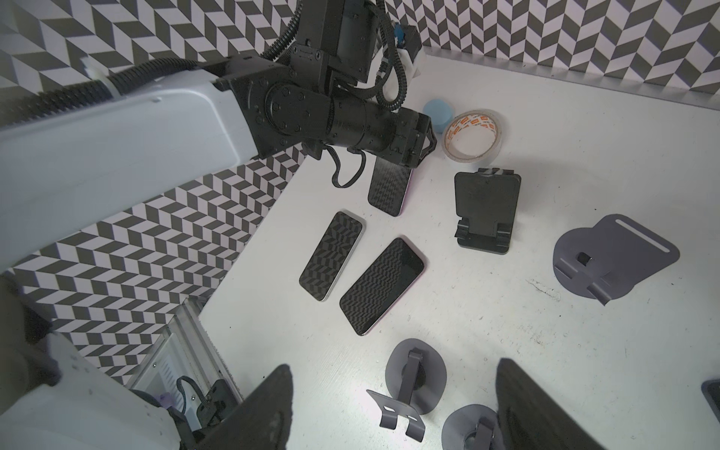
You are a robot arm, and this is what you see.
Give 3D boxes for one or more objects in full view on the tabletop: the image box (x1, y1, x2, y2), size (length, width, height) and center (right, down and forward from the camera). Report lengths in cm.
- gray metal phone stand: [553, 214, 680, 305], [8.0, 6.7, 11.0], [23.9, 3.1, 23.7] cm
- black phone stand: [454, 168, 521, 254], [6.6, 5.4, 11.4], [15.4, -0.9, 30.0] cm
- gray metal phone stand: [367, 339, 447, 442], [10.1, 7.7, 7.3], [5.4, 18.7, 29.3] cm

